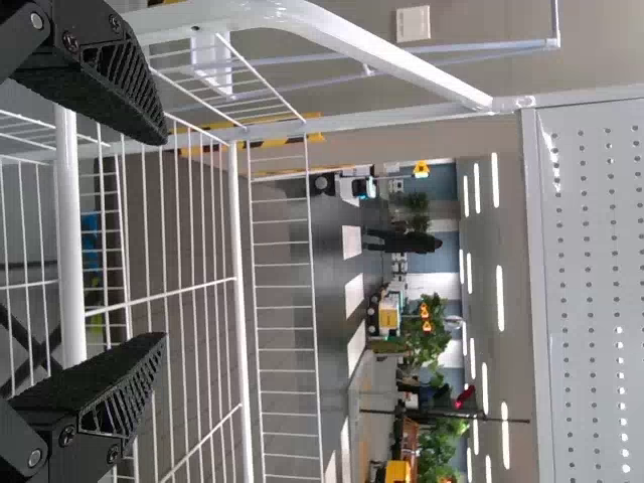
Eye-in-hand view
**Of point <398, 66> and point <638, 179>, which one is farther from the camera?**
point <638, 179>

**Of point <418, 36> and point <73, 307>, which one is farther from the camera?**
point <418, 36>

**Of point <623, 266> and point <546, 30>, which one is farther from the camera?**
point <546, 30>

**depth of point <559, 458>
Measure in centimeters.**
roughly 42.0 cm

